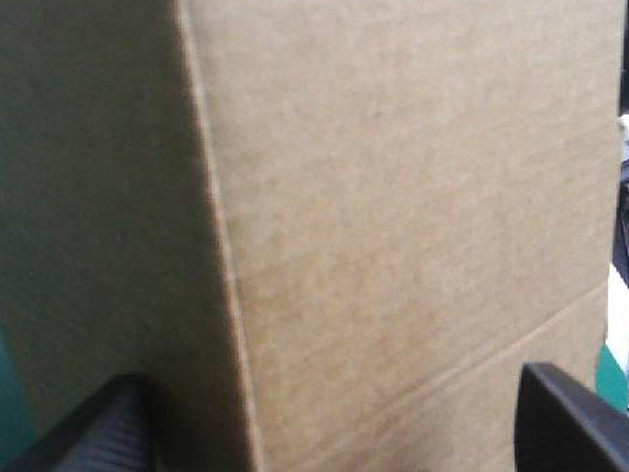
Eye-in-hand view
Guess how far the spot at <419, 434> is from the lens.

13.7 centimeters

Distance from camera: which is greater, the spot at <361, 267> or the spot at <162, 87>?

The spot at <361, 267>

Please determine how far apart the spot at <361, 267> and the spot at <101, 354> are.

5.5 centimeters

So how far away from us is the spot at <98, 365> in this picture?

13.6 centimeters

